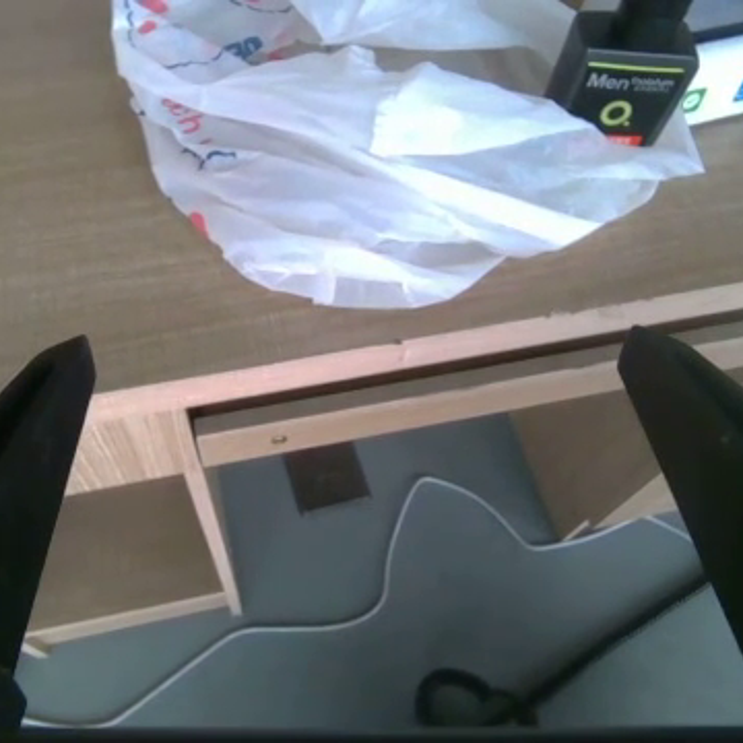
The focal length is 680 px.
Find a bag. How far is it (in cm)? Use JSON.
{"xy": [333, 168], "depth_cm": 34.4}
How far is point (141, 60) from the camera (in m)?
0.385
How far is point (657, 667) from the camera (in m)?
0.979
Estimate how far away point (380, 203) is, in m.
0.343
